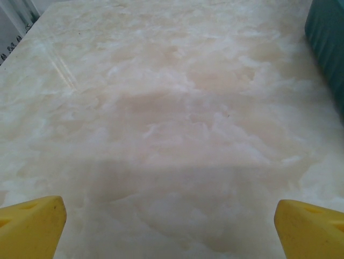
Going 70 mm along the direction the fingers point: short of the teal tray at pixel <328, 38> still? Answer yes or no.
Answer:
yes
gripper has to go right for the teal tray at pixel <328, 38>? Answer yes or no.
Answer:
yes
